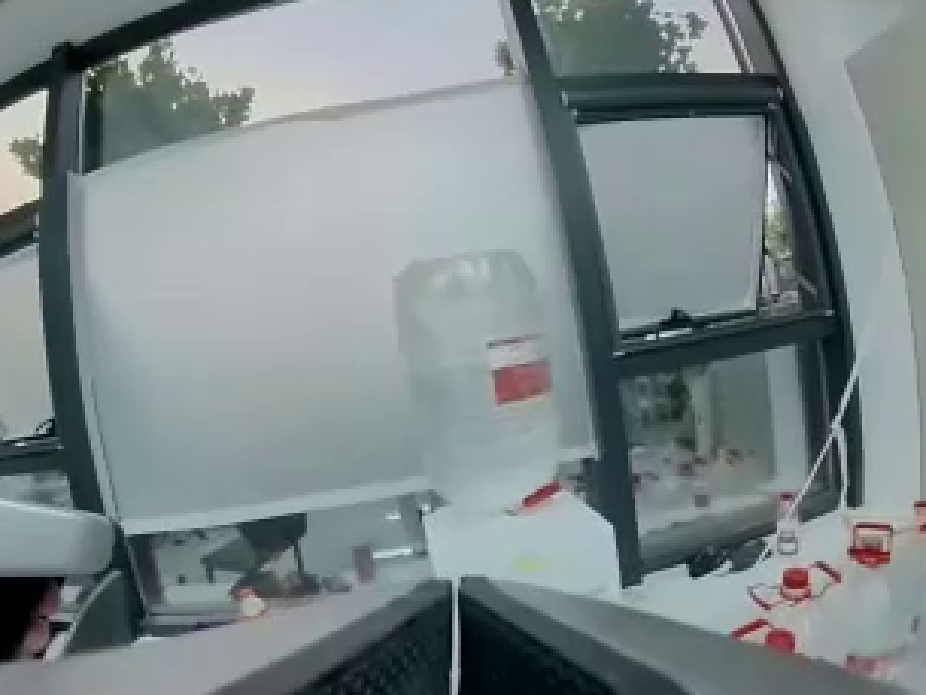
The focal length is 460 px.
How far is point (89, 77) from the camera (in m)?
1.35
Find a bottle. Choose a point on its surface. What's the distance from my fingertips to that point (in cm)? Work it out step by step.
Where the fingertips would meet: at (425, 567), depth ≈ 10.7 cm
Bottle: at (469, 311), depth ≈ 72.1 cm
Forward = object depth - fingertip depth = 72.1 - 10.7 = 61.4 cm
Right of the fingertips ≈ 3.1 cm
Down from the fingertips ≈ -11.6 cm
Straight-line distance = sqrt(forward^2 + right^2 + down^2) = sqrt(61.4^2 + 3.1^2 + (-11.6)^2) = 62.6 cm
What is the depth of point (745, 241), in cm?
153.1
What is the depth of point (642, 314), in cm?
155.2
